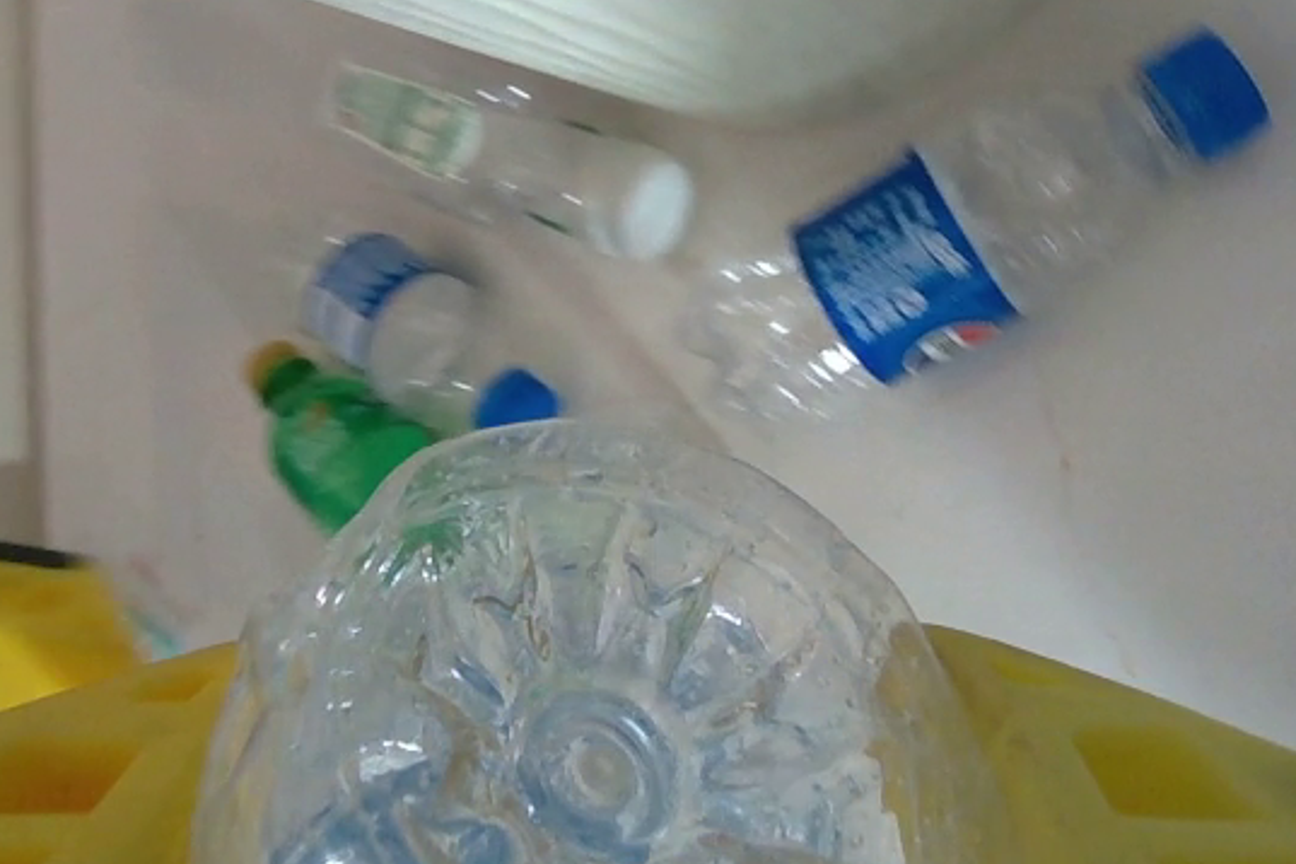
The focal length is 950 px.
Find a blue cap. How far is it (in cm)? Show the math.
Position in the image: (1207, 97)
Edges: (1172, 44), (1237, 149)
Size in the image = √((1237 − 1172)² + (149 − 44)²) = 123 px
Physical size ≈ 3.1 cm
Depth = focal length × physical size ÷ size in the image = 950 × 3.1 ÷ 123 = 23.9 cm
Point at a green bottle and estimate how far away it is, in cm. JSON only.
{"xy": [339, 440], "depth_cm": 38.8}
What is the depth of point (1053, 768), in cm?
6.7
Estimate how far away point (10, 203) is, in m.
0.750
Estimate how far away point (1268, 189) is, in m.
0.245
